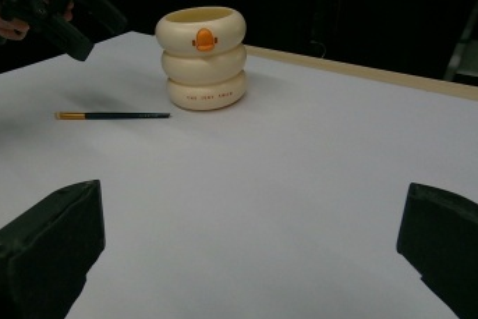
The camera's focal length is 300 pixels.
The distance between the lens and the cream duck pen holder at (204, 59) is 327 mm.
